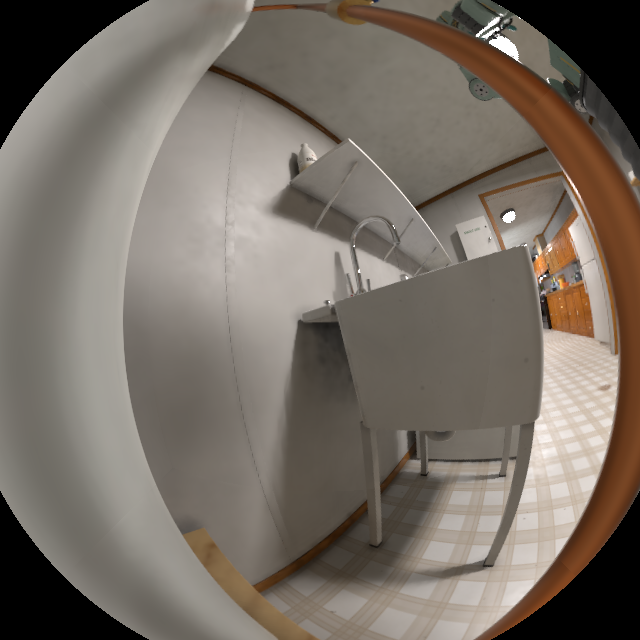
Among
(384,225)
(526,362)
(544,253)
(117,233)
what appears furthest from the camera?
(544,253)

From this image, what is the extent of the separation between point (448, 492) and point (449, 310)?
0.88 meters

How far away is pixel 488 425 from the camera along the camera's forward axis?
31.1 centimetres

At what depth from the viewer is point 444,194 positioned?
201.6 cm

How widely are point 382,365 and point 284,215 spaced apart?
0.57 metres

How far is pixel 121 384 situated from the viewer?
0.07 m

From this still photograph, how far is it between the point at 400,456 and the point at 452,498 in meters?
0.41

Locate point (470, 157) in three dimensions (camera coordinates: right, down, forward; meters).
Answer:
(1.550, -1.673, 1.422)

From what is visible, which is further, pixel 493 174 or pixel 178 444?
pixel 493 174

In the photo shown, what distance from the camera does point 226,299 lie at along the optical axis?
48.6cm

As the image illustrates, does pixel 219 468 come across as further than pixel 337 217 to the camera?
No

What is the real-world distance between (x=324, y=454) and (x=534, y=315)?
66.5 centimetres

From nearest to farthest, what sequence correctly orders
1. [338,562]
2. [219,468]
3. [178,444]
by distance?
[178,444]
[219,468]
[338,562]

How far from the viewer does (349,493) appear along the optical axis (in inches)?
25.15

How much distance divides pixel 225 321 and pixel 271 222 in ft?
1.18

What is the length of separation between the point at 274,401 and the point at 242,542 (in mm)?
422

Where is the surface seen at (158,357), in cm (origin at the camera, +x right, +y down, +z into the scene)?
(-31.8, 7.4, 34.4)

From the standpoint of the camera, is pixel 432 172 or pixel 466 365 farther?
pixel 432 172

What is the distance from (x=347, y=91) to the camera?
2.745 ft

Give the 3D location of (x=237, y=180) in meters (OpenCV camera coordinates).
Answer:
(-0.261, -0.442, 0.561)

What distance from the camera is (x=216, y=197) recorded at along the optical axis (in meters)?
0.50

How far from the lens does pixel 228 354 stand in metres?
0.46

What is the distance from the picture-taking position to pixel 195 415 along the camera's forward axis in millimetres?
372
